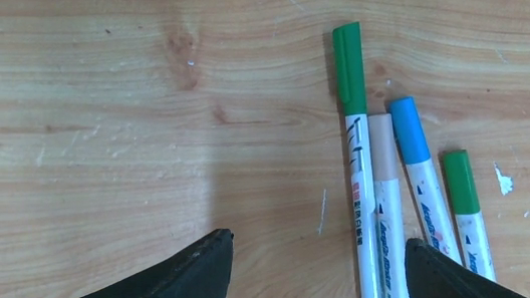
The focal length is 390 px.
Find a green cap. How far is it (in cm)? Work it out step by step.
Location: (347, 44)
Edge pixels: (345, 25), (354, 115)
Span in pixels = √((354 - 345)² + (115 - 25)²) = 90 px
True span ≈ 4.0 cm
Depth = focal length · true span / span in pixels = 390 · 4.0 / 90 = 17.3 cm
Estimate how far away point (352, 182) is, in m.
0.18
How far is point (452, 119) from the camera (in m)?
0.19
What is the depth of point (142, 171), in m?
0.18
